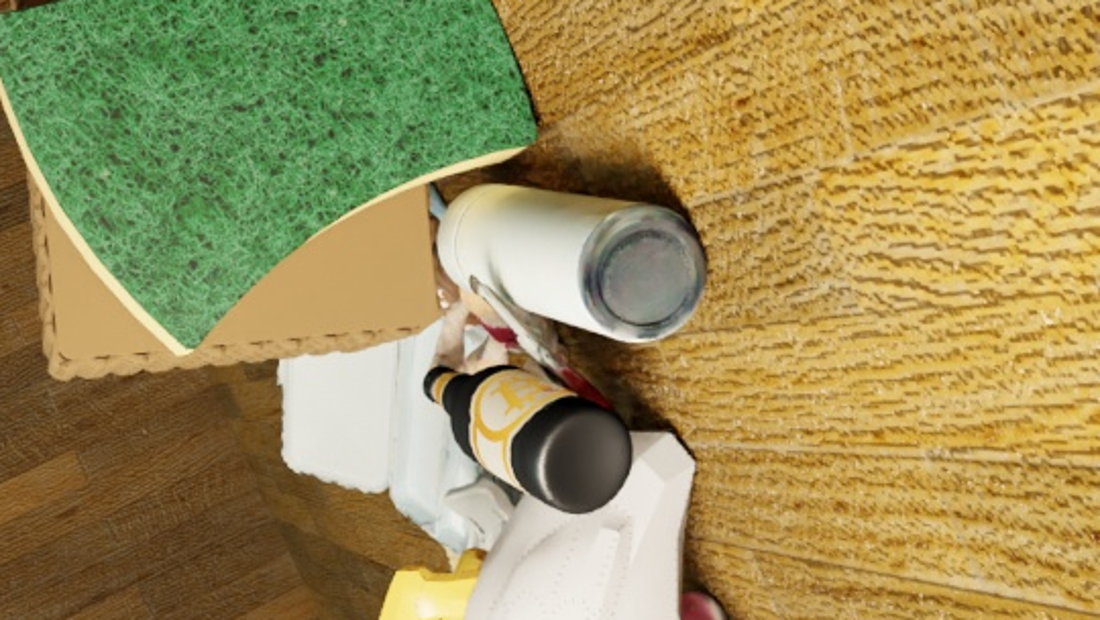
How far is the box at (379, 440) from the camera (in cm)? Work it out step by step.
Edges: (402, 339), (452, 555)
Real size across the view ≈ 16.3 cm
Size in pixels = √((452 − 402)² + (555 − 339)²) = 222 px
Focal length ≈ 1870 px
Distance from the camera = focal length × real size ÷ size in pixels = 1870 × 16.3 ÷ 222 = 137.3 cm
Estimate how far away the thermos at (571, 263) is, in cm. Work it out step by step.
Edges: (435, 241), (706, 279)
Real size across the view ≈ 14.2 cm
Size in pixels = √((706 − 435)² + (279 − 241)²) = 274 px
Distance from the camera = focal length × real size ÷ size in pixels = 1870 × 14.2 ÷ 274 = 96.9 cm
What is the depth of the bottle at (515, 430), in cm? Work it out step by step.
Edges: (424, 380), (627, 479)
Real size across the view ≈ 12.6 cm
Size in pixels = √((627 − 424)² + (479 − 380)²) = 226 px
Distance from the camera = focal length × real size ÷ size in pixels = 1870 × 12.6 ÷ 226 = 104.3 cm
